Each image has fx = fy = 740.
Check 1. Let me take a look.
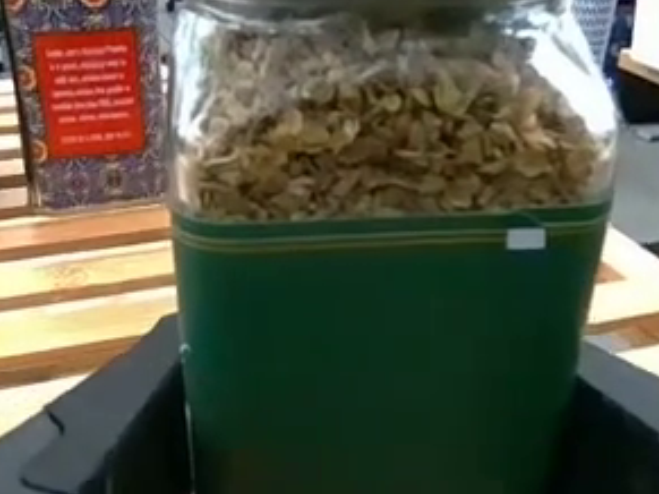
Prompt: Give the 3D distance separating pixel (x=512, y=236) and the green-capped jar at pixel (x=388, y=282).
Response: 1.2cm

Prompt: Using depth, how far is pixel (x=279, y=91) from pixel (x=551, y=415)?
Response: 4.5cm

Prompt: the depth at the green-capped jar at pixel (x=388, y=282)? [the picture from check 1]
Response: 6.6cm

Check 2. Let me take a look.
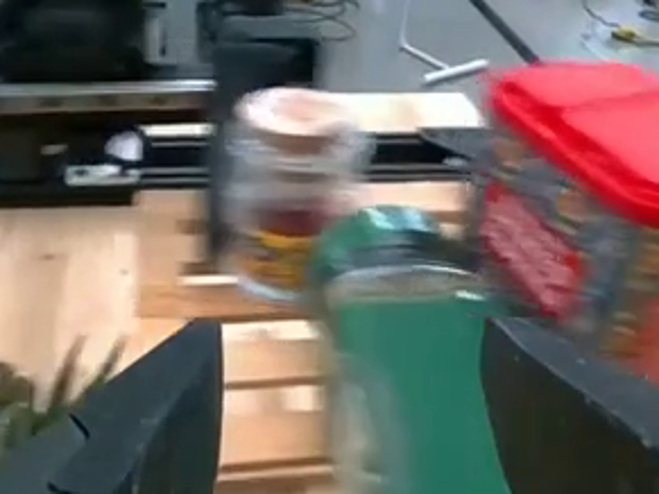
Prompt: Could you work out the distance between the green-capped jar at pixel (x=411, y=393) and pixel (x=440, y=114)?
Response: 57.4cm

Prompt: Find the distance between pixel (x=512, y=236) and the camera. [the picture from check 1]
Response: 6.6cm

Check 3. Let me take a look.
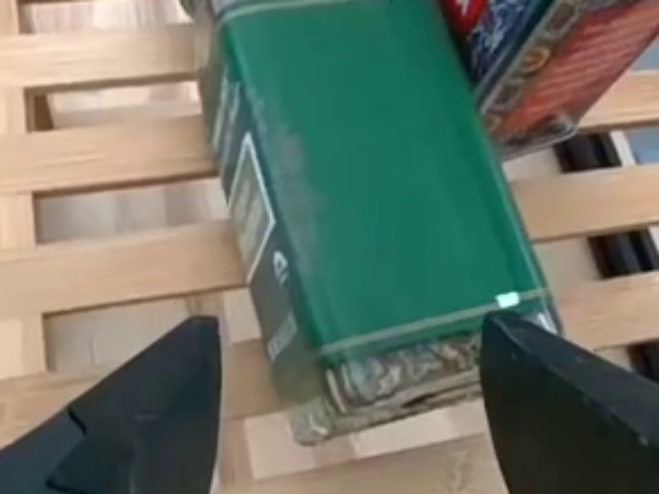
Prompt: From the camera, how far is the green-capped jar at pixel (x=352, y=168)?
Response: 11.7cm

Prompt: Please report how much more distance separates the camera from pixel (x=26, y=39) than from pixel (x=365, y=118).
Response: 4.0cm

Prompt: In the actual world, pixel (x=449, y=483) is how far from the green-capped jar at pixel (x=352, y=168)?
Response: 6.4cm

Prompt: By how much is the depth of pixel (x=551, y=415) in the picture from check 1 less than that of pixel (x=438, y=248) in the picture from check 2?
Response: 11.1cm

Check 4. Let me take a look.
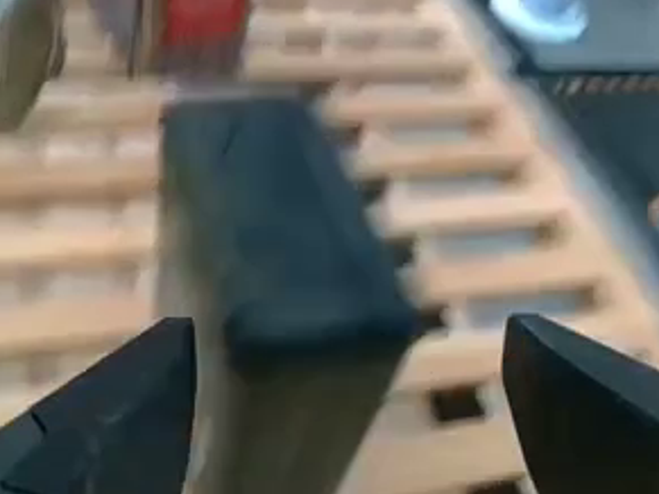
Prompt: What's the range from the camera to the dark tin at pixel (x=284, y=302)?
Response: 11.3cm

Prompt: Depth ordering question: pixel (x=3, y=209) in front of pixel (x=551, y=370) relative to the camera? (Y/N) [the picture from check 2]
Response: N

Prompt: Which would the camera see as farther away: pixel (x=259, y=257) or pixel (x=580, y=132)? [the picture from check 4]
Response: Pixel (x=580, y=132)

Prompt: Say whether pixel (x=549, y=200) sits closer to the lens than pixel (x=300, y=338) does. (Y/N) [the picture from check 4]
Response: N

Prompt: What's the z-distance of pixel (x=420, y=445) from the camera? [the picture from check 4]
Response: 18.5cm

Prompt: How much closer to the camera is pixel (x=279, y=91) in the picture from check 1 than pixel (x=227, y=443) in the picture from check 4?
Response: 6.3cm

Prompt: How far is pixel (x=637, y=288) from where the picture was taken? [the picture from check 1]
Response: 19.6cm

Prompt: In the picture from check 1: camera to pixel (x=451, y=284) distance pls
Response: 6.7cm

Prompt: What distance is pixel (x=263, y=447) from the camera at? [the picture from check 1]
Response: 7.4cm

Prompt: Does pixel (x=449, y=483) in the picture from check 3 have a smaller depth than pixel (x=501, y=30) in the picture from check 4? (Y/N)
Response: Y

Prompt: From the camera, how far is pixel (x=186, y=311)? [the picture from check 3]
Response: 31.3cm

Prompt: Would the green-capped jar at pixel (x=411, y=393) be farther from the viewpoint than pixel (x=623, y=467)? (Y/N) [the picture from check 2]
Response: Y

